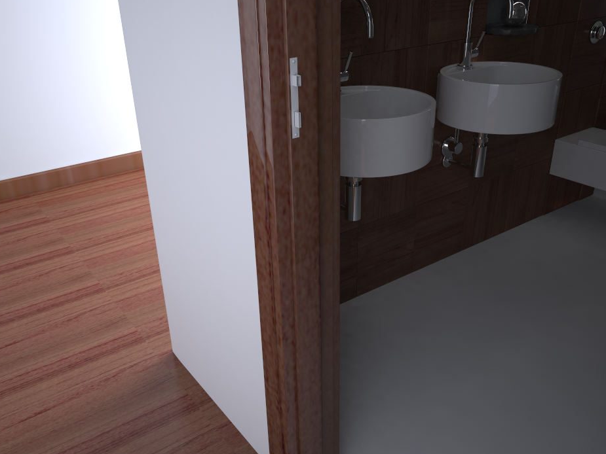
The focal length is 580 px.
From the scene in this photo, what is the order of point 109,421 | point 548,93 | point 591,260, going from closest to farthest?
point 109,421 → point 548,93 → point 591,260

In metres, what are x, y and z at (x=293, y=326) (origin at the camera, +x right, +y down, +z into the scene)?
(-0.02, 0.21, 1.20)

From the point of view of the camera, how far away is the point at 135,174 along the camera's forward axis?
3.69 metres

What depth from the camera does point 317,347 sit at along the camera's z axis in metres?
1.25

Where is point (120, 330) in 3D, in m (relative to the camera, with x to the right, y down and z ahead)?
(-0.68, 0.39, 2.18)

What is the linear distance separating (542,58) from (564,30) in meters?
0.17

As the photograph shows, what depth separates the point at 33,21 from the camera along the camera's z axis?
3170mm

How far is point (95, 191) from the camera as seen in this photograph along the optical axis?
3.45 m

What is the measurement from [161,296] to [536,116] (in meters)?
1.58

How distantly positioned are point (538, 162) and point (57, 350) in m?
2.28

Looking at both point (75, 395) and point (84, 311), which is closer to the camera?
point (75, 395)

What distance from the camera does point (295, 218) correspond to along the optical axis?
108cm

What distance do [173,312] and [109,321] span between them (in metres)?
0.46

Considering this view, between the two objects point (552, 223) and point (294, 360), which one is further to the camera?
point (552, 223)

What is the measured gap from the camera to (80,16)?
3.30 m

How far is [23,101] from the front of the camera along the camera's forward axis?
328 cm

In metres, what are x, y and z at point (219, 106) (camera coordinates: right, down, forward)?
(-0.18, -0.26, 1.24)

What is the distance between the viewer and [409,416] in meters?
1.75

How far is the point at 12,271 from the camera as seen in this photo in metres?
2.61

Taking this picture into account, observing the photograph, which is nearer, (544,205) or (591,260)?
(591,260)

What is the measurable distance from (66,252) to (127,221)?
391mm

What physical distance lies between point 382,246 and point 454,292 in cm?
35

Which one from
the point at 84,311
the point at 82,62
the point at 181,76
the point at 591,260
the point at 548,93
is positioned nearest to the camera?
the point at 181,76
